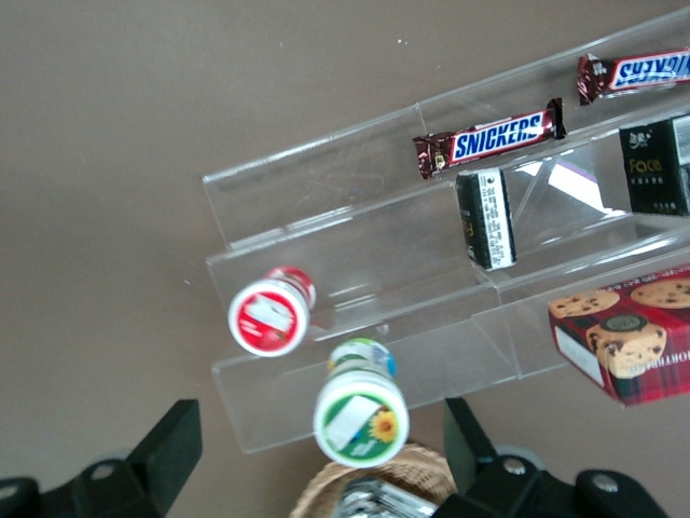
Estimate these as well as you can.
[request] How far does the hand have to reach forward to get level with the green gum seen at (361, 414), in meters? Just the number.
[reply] 0.079
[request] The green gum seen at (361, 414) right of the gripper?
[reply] yes
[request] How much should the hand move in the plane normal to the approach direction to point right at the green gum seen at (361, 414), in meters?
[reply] right 0.016, down 0.047
